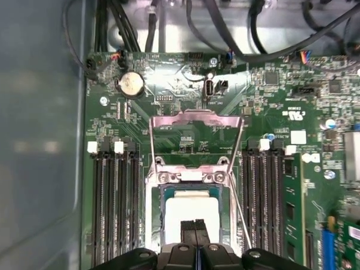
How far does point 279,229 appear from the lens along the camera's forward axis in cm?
19.6

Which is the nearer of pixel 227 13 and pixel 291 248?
pixel 291 248

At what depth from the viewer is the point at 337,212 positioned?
0.202 meters

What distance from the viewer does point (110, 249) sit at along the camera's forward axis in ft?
0.630

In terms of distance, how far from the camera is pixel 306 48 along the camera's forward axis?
0.225 m

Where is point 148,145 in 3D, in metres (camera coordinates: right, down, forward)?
(-0.026, 0.009, 0.202)

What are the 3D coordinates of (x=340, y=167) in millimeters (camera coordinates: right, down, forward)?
(141, 29, 205)

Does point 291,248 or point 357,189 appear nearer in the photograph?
point 291,248

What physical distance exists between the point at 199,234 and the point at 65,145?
4.42 inches

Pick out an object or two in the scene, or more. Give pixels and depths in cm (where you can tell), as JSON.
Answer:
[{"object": "cpu", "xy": [191, 205], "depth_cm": 19.1}, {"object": "cover", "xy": [196, 116]}]

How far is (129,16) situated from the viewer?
0.748ft

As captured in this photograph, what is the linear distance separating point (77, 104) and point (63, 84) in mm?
27

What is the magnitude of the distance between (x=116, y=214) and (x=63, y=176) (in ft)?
0.178

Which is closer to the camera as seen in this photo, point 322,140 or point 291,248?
point 291,248

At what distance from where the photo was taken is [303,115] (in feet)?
0.683

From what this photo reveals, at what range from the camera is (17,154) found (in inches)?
4.67

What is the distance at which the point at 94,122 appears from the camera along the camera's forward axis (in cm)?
20.2

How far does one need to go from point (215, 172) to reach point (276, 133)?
65 millimetres
